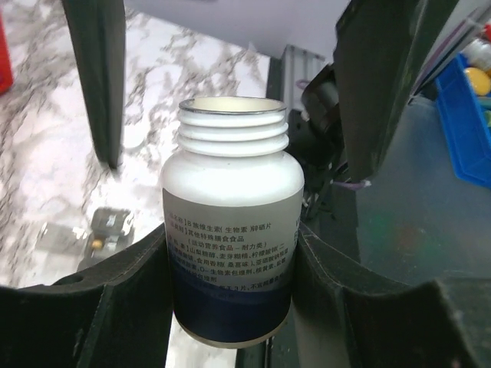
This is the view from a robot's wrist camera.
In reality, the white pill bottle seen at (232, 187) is 0.045 meters wide.
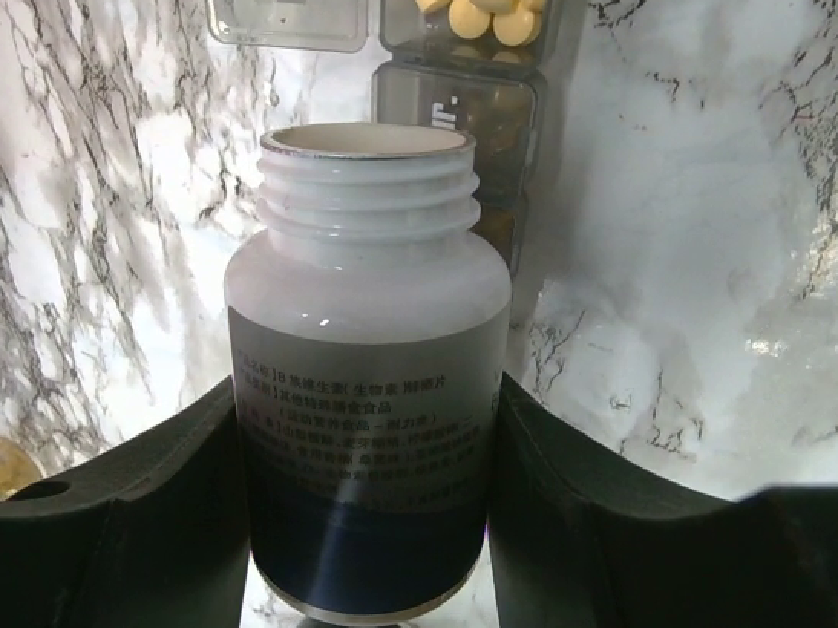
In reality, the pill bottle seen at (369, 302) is 0.045 meters wide.
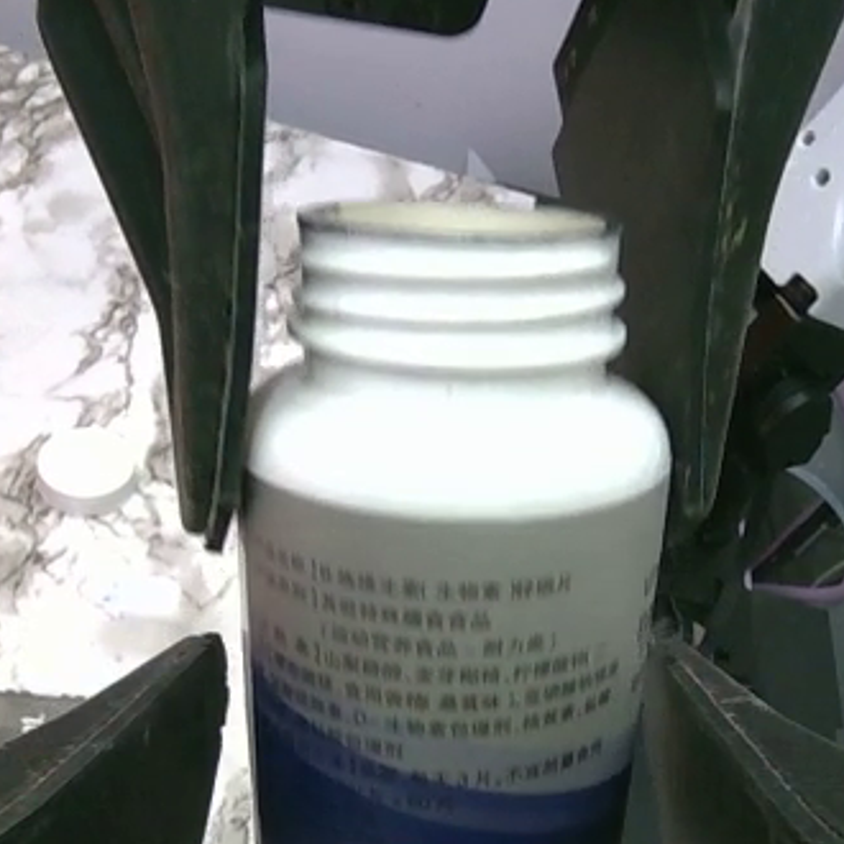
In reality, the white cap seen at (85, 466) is 0.039 meters wide.
